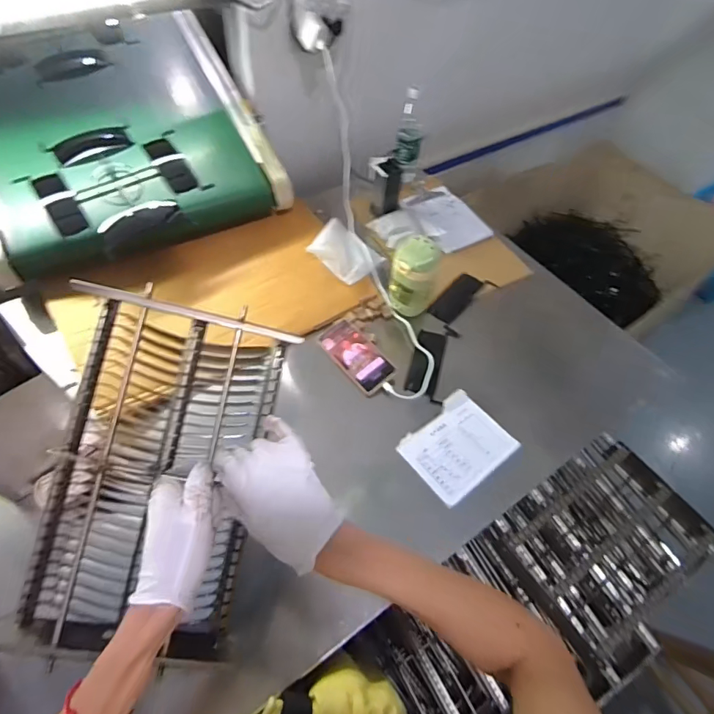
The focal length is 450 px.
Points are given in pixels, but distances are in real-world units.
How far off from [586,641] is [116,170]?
1177 mm

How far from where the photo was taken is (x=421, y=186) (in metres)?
1.17

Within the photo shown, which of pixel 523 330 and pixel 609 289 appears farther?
pixel 609 289

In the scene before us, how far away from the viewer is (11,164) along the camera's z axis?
874mm

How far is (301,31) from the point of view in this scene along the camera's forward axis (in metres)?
0.98

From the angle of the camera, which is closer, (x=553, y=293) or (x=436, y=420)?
(x=436, y=420)

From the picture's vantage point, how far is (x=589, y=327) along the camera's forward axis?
1.02m

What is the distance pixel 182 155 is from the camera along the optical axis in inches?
37.65

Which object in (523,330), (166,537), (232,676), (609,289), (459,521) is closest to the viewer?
(166,537)

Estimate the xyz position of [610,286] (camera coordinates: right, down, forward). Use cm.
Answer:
(93.0, -26.0, 165.2)

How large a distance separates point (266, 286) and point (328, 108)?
48.8 cm

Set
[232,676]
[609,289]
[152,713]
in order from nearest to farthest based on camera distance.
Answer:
[152,713]
[232,676]
[609,289]

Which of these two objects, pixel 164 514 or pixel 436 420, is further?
pixel 436 420

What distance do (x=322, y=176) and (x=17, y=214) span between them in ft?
2.19

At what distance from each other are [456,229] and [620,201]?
46.87 inches

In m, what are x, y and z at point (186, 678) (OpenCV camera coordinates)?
(-0.265, 0.500, 0.700)

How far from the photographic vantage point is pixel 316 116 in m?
1.10

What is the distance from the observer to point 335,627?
78.6 centimetres

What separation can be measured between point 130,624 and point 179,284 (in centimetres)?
71.0

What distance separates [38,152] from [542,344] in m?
1.18

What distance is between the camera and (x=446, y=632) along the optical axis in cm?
41.2

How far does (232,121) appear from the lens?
101.2cm

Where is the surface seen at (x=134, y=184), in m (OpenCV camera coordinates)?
(-0.449, -0.349, 0.909)
